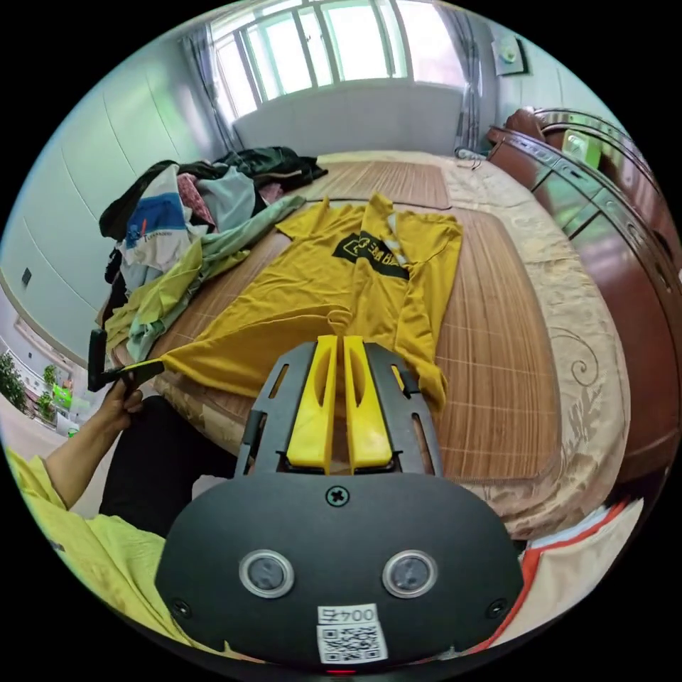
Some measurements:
**Question:** Estimate the true distance between the spot at pixel [388, 288] and the spot at pixel [338, 231]. [centimeters] Just the number.
**Answer:** 29.9

**Question:** What is the depth value of the spot at pixel [203, 320]? [centimeters] Just the number.
**Answer:** 51.8

**Question:** Camera-to-spot at pixel [514, 278] range? [centimeters] Just the number.
**Answer:** 42.6

**Question:** camera to the spot at pixel [388, 288] distance pls
[centimeters] Just the number.
**Answer:** 45.5

